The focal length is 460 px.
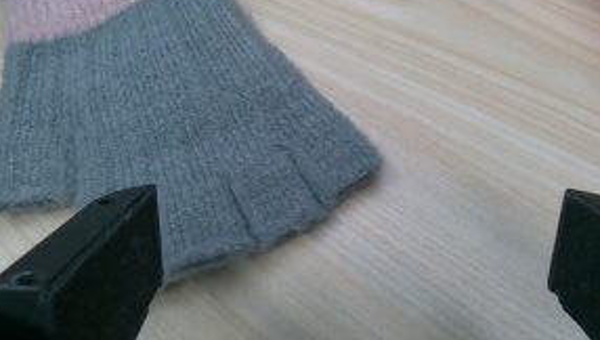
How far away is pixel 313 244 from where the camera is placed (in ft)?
0.45

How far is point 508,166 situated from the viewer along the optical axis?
0.14 metres

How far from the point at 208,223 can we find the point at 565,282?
0.299ft

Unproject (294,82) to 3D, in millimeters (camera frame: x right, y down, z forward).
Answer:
(-2, -31, 163)

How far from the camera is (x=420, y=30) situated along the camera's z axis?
6.92 inches

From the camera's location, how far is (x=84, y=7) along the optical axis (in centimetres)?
18.1

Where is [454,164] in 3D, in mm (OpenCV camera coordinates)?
(50, -2, 147)

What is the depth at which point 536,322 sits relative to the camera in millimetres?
122

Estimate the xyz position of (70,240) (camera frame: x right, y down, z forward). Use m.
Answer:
(-0.034, 0.010, 0.068)

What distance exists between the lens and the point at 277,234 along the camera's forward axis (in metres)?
0.14

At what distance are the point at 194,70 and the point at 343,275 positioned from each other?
0.292 ft

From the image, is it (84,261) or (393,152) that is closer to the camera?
(84,261)

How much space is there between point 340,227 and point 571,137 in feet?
0.27

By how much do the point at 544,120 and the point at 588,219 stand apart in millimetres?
84

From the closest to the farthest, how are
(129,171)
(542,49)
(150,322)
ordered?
1. (150,322)
2. (129,171)
3. (542,49)

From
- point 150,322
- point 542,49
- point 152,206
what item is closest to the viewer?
point 152,206

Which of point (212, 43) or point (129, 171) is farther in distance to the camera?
point (212, 43)

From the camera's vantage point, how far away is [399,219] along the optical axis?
13.9 cm

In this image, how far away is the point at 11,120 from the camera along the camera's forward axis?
15.5cm

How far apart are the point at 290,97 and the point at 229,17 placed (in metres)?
0.04

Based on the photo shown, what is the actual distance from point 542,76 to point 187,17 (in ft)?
0.44

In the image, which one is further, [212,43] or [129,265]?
[212,43]

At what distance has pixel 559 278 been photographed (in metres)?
0.09
